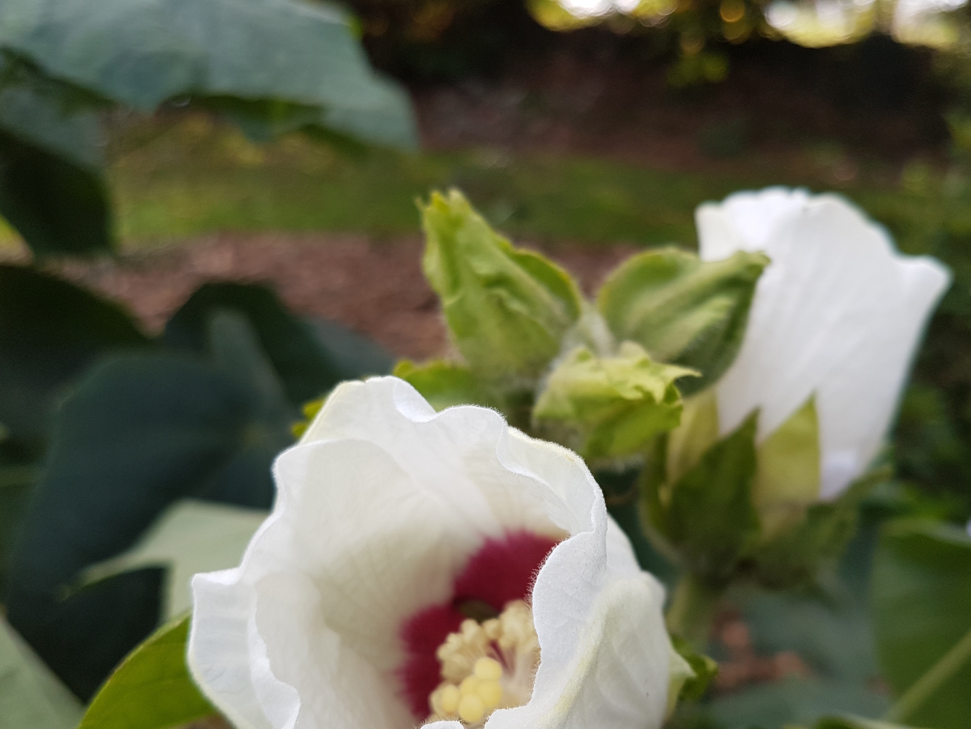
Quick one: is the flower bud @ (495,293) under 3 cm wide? Yes.
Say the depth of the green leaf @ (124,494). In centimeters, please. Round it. 32 cm.
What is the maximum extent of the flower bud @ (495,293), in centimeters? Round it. 3 cm.
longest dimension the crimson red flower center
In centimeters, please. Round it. 3 cm.
